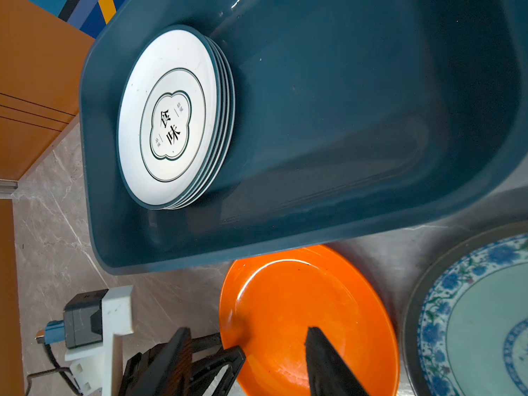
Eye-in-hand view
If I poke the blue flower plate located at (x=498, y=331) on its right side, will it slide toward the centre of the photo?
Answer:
yes
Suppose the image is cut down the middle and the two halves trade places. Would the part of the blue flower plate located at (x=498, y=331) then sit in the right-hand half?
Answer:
no
